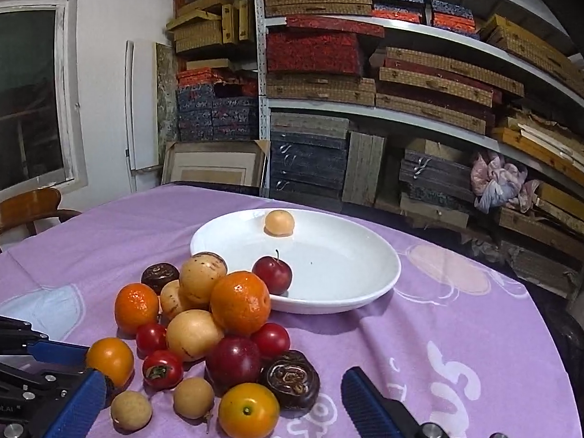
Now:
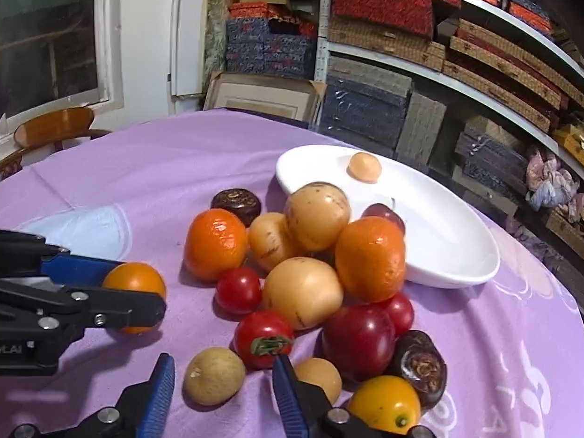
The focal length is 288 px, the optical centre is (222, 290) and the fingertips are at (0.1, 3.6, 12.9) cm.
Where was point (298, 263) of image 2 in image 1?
[185, 314]
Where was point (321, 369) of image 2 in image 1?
[196, 383]
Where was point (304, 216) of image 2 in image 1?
[186, 281]
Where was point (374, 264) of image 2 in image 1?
[231, 306]
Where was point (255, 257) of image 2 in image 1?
[165, 313]
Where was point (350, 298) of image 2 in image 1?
[226, 334]
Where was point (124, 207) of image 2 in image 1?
[78, 286]
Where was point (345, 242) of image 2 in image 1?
[214, 294]
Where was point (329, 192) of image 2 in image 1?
[204, 260]
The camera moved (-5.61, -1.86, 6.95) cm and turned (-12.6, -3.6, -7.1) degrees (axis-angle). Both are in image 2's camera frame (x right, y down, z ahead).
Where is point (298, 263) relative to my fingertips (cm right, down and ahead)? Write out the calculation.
In image 1: (185, 314)
Lens distortion: small
With the camera's turn undone = (185, 314) rotated by (12.6, 3.6, 7.1) degrees = (204, 247)
Disparity in x = 204 - 298 = -94 px
Pixels from centre = 204 - 222 = -18 px
Depth = (focal length × move right - pixels from centre × move ahead) / disparity = (288 × (-5.61) - (-18) × 6.95) / (-94) = (-1615.68 - (-125.1)) / (-94) = -1490.58 / (-94) = 15.9 cm
Right of the camera = (x - centre x) × depth / focal length = (298 - 222) × 15.9 / 288 = 4.2 cm
Down from the camera = (y - centre y) × depth / focal length = (263 - 290) × 15.9 / 288 = -1.5 cm
From the fingertips = (right, down, depth) - fingertips = (4.2, -1.5, 15.9) - (0.1, 3.6, 12.9) = (4.1, -5.1, 3.0) cm
Between the fingers? no
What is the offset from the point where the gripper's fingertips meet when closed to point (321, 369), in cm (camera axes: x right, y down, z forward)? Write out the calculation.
In image 1: (196, 383)
Lens distortion: too large to triangulate
Depth ≈ 12.3 cm
Right of the camera ≈ 4.5 cm
Down from the camera ≈ 3.6 cm
From the fingertips = (right, down, depth) - fingertips = (4.5, 3.6, 12.3) - (0.1, 3.6, 12.9) = (4.4, 0.0, -0.6) cm
Between the fingers? maybe
